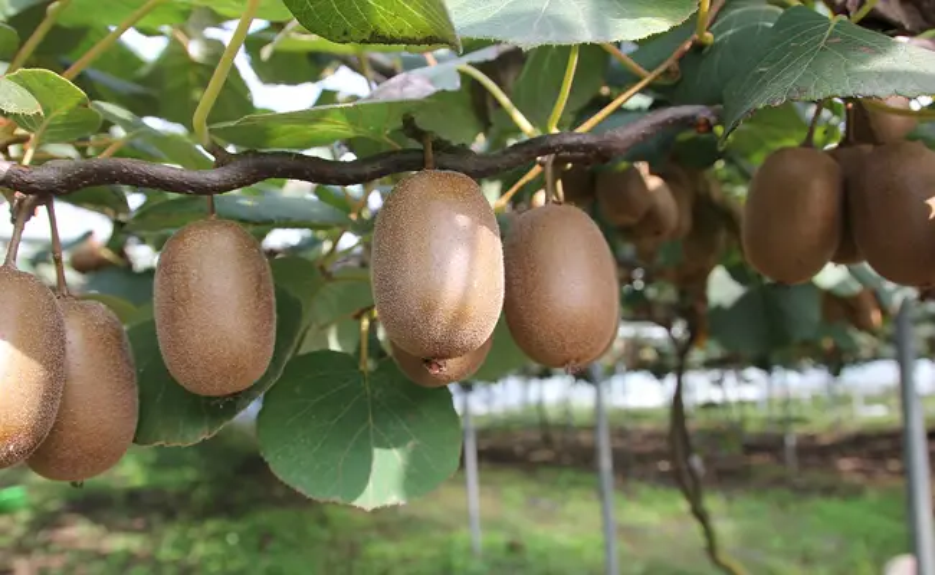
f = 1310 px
> In this picture, how far from the camera is the hanging kiwi fruit @ <560, 286>?
Approx. 0.507 m
> Which of the point at <150, 411> and the brown fuzzy kiwi @ <438, 265> is at the greater distance from the camera?
The point at <150, 411>
> What's farther from the viewpoint: the point at <354, 416> or the point at <387, 275>?
The point at <354, 416>
